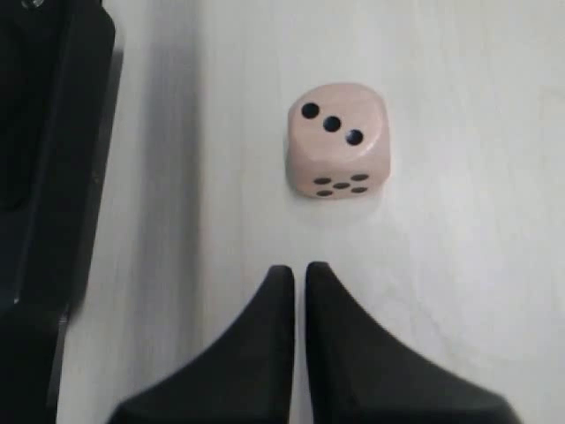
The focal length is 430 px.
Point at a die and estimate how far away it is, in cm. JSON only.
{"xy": [338, 123], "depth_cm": 13.3}
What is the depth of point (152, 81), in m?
0.184
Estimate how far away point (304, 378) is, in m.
0.139
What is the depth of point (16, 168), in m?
0.130
